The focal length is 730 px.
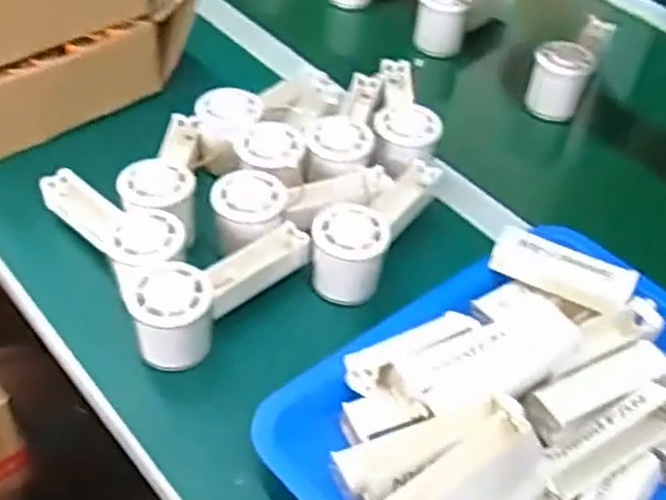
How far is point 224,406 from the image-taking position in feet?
1.76

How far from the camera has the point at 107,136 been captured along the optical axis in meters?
0.73

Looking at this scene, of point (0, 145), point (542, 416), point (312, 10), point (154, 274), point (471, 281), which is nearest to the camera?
point (542, 416)

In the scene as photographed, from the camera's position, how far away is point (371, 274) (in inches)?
22.89

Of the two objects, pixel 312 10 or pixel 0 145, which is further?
pixel 312 10

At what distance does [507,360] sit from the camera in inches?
18.46

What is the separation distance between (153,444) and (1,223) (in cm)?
25.0

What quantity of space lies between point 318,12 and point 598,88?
1.577ft

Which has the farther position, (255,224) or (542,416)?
(255,224)

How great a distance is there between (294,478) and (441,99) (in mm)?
625

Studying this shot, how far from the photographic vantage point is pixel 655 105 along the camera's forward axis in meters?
1.48

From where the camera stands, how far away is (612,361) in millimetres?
492

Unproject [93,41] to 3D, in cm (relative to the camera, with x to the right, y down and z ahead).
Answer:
(-21.5, -18.1, 68.6)

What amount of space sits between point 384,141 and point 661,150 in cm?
76.3

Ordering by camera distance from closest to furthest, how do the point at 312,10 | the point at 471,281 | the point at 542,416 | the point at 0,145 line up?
the point at 542,416 → the point at 471,281 → the point at 0,145 → the point at 312,10

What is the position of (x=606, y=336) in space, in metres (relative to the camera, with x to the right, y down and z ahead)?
(0.189, 0.062, 0.505)

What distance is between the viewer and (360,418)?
1.550 feet

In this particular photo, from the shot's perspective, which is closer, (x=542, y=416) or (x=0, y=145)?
(x=542, y=416)

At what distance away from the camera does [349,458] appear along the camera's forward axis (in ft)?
1.46

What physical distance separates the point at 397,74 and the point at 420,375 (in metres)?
0.40

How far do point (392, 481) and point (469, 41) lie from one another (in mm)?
701

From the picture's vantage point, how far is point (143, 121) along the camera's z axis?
0.75 metres

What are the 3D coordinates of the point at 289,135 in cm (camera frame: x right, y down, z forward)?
(-3.7, -9.3, 64.2)
